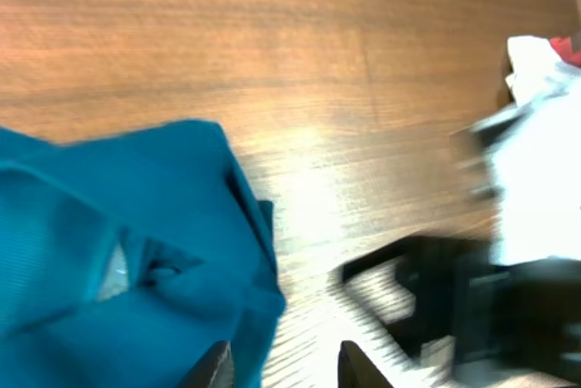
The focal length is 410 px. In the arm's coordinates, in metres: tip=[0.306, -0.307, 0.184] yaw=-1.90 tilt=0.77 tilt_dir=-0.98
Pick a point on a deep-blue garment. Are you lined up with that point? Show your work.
Deep-blue garment: at (28, 362)
Where the gripper would land, going straight down: (134, 302)
Error right in the image ~ -0.056 m
Error up in the image ~ -0.033 m
Image right, in the arm's axes = (cos(yaw), sin(yaw)) = (cos(-1.90), sin(-1.90)) = (-0.323, -0.946)
Image up, in the arm's axes = (-sin(yaw), cos(yaw)) = (0.946, -0.323)
Move = error right * image right + error up * image up = -0.056 * (-0.323, -0.946) + (-0.033) * (0.946, -0.323) = (-0.013, 0.064) m
Goal = tip + move = (0.306, -0.307) + (-0.013, 0.064) = (0.293, -0.243) m
Length of the move = sqrt((-0.013)**2 + 0.064**2) = 0.065 m
Lined up (within 0.02 m)? 0.065 >= 0.02, so no
